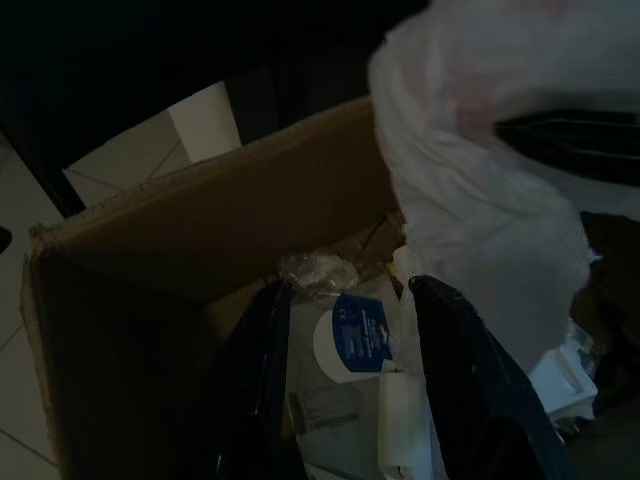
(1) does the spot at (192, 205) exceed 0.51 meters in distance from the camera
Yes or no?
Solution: no
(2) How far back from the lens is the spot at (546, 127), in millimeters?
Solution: 151 millimeters
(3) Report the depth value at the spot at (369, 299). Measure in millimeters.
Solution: 382 millimeters
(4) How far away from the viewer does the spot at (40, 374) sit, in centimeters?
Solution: 20.9 centimeters
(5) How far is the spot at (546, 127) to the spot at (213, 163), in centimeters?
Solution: 20.7 centimeters
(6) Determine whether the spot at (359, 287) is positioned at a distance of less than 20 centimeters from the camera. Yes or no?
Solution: no
